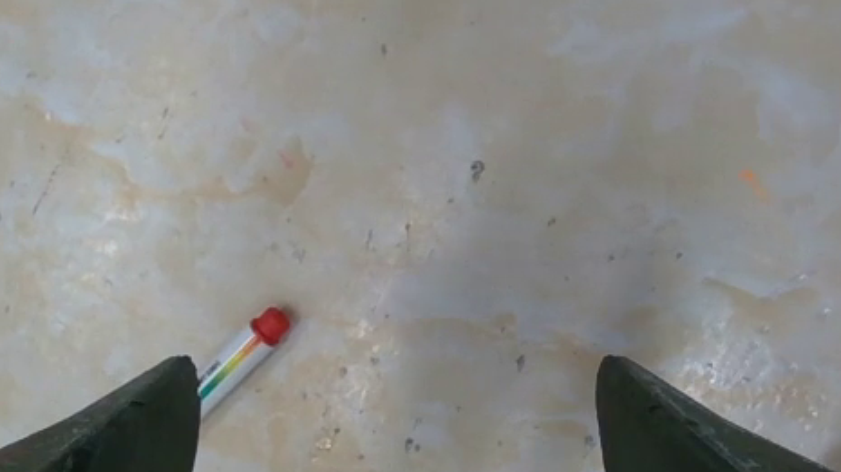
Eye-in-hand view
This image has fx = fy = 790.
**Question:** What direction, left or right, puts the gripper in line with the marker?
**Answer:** left

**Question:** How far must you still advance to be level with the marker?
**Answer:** roughly 5.1 centimeters

